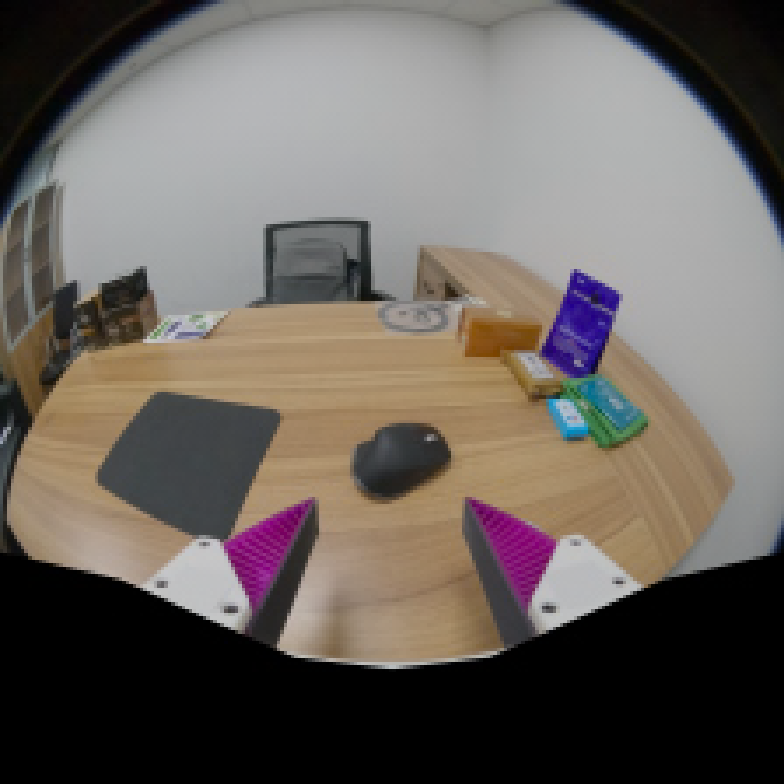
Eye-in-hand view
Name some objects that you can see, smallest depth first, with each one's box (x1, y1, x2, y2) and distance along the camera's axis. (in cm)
- black computer mouse: [354, 424, 452, 500], 30.9 cm
- black mouse pad: [98, 392, 280, 539], 31.3 cm
- green packet: [564, 374, 648, 448], 39.8 cm
- blue small box: [546, 399, 588, 441], 41.7 cm
- purple pouch: [542, 270, 620, 378], 50.0 cm
- brown cardboard box: [458, 304, 542, 357], 52.7 cm
- black mesh office chair: [252, 217, 388, 308], 100.3 cm
- wooden cabinet: [413, 248, 469, 301], 119.0 cm

